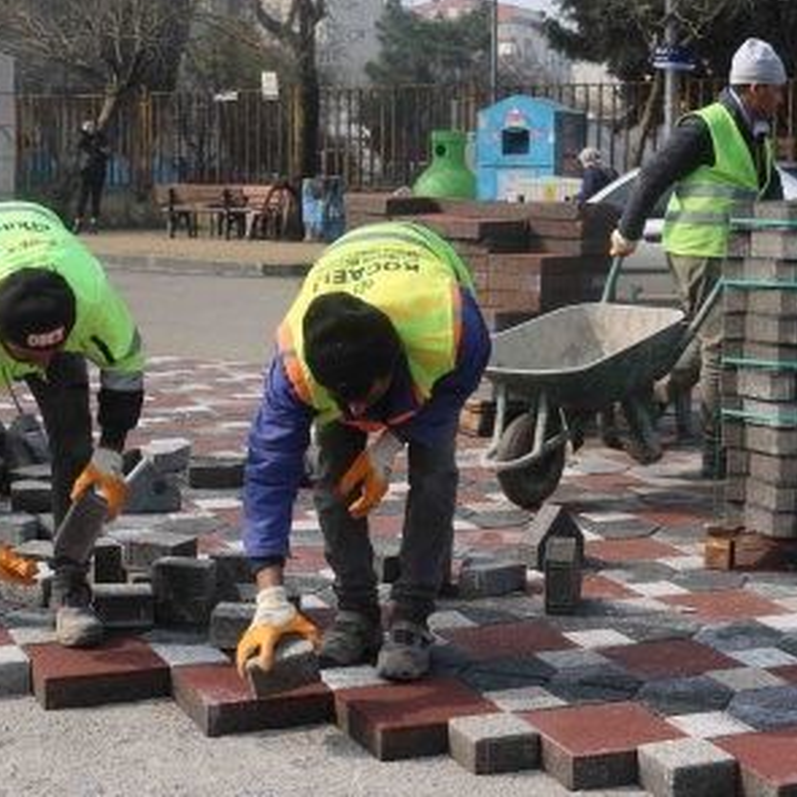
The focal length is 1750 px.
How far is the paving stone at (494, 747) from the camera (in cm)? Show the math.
Opposite edges: (449, 743), (540, 743)
Real size ≈ 22.6 cm
Apparent size = 540 − 449 = 91 px
Depth = focal length × real size / apparent size = 1750 × 22.6 / 91 = 434.6 cm
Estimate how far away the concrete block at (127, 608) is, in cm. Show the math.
Opposite edges: (94, 604), (155, 604)
Real size ≈ 18.5 cm
Apparent size = 155 − 94 = 61 px
Depth = focal length × real size / apparent size = 1750 × 18.5 / 61 = 530.7 cm
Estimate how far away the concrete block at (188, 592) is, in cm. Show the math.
Opposite edges: (183, 556), (184, 627)
Real size ≈ 21.3 cm
Apparent size = √((184 − 183)² + (627 − 556)²) = 71 px
Depth = focal length × real size / apparent size = 1750 × 21.3 / 71 = 525.0 cm
